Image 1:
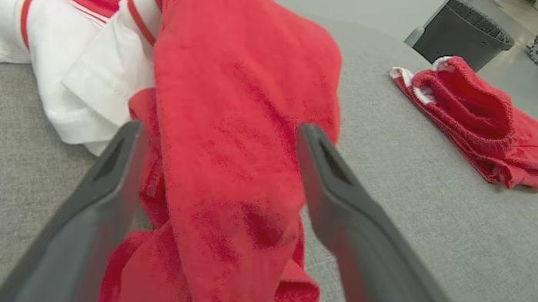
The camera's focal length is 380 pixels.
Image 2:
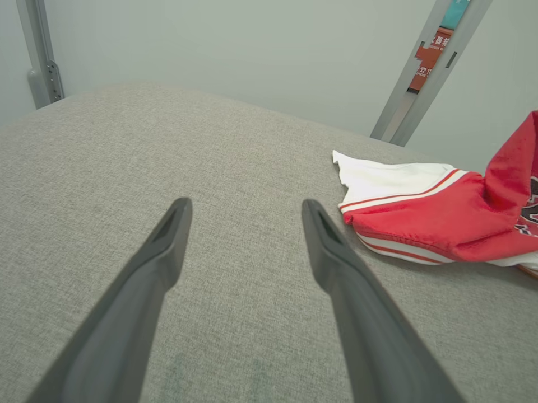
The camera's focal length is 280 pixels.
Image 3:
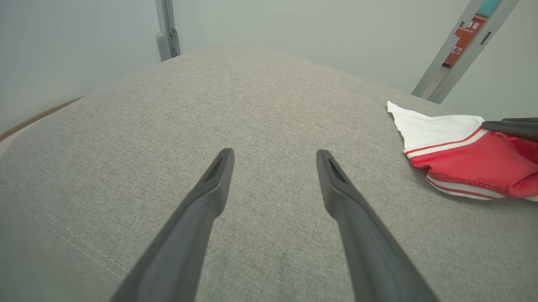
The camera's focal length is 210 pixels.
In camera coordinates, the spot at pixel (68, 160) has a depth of 19.6 centimetres.
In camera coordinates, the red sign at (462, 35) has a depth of 54.3 centimetres.
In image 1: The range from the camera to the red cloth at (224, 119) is 11.8 centimetres.
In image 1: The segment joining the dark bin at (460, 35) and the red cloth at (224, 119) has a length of 128.9 centimetres.
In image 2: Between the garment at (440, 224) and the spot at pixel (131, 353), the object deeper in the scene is the garment at (440, 224).
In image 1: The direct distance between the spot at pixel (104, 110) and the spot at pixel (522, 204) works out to 39.7 centimetres.
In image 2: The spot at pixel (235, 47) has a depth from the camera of 66.8 centimetres.
